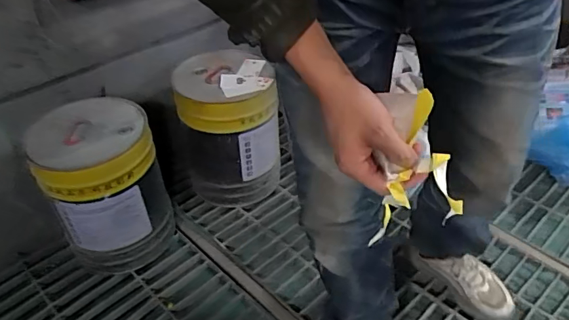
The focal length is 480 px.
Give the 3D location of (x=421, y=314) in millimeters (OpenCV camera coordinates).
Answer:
(303, 340, 1067)

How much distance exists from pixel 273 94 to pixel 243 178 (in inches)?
9.01

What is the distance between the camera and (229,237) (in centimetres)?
121.2

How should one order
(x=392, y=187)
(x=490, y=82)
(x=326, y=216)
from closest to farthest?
1. (x=392, y=187)
2. (x=490, y=82)
3. (x=326, y=216)

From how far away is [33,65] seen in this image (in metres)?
1.022

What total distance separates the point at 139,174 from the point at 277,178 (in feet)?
1.371

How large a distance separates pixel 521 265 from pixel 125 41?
1.102 meters

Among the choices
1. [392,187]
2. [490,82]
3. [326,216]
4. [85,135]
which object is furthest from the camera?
[85,135]

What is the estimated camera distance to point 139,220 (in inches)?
42.43

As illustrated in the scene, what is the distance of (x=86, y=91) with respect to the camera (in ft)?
3.728

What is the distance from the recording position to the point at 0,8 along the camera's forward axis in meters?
0.923

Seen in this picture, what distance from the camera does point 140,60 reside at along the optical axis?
1256 millimetres

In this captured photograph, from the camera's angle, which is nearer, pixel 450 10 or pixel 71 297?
pixel 450 10

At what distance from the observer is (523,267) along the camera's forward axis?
113.2 centimetres

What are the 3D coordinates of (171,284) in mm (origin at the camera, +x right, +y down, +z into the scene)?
(-263, 290, 1127)

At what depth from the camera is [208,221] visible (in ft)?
4.086

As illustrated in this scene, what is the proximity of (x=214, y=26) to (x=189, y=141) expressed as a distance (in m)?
0.428

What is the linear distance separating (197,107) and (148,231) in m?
0.306

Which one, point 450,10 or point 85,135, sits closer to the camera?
point 450,10

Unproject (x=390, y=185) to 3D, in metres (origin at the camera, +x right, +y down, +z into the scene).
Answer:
(0.100, 0.024, 0.459)

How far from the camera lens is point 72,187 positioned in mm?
952

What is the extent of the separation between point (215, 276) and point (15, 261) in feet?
1.521

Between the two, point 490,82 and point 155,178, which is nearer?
point 490,82
